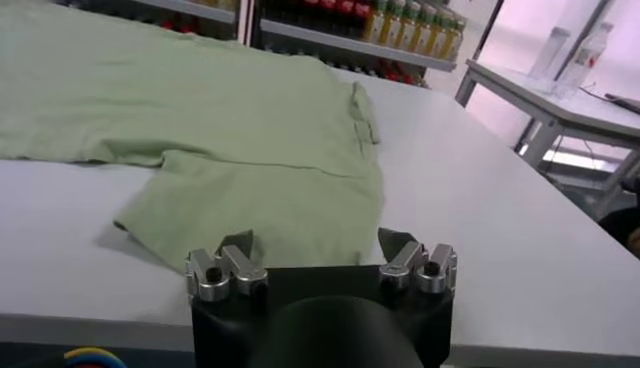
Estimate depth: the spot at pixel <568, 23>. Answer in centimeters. The range from the camera to the spot at pixel <568, 23> is 191.7 centimeters.
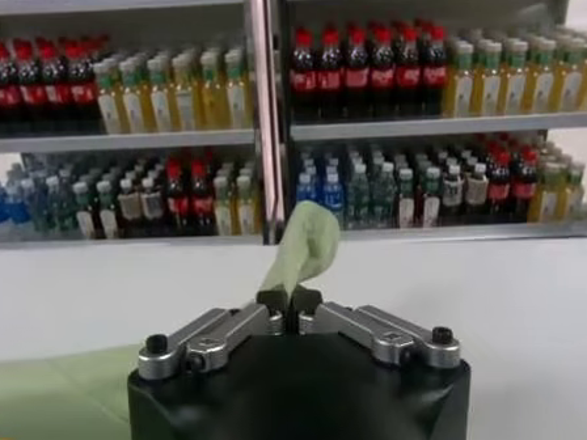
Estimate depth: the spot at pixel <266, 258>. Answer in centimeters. The range from the camera to the spot at pixel <266, 258> is 42.6 centimeters.
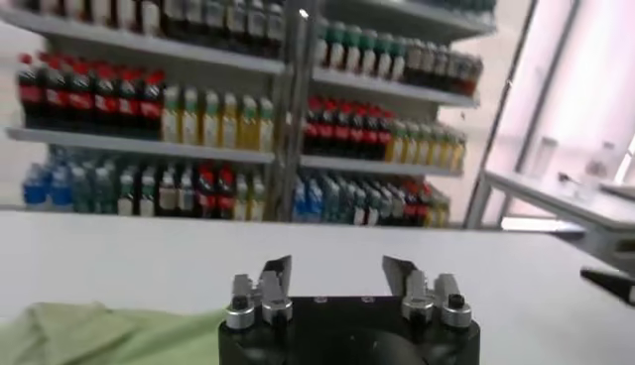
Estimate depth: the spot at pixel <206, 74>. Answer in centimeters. The range from the camera to the spot at pixel <206, 74> is 143.0 centimeters.
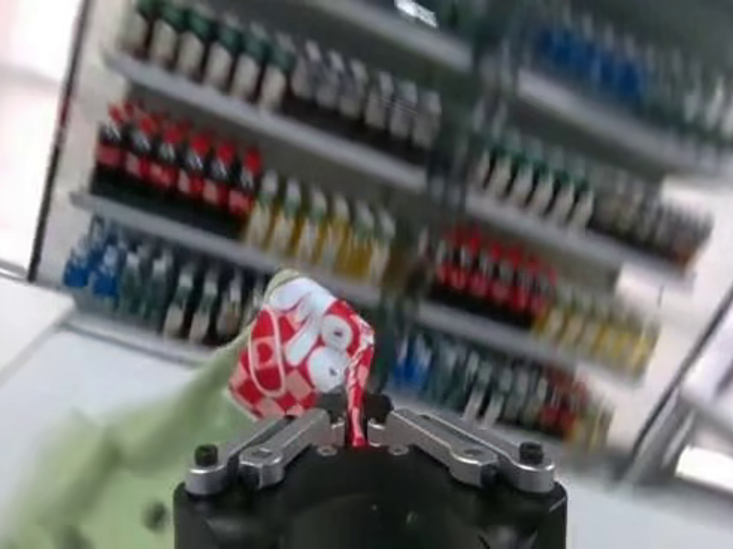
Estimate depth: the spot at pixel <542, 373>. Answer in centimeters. The range from the camera to the spot at pixel <542, 373> is 175.2 centimeters.
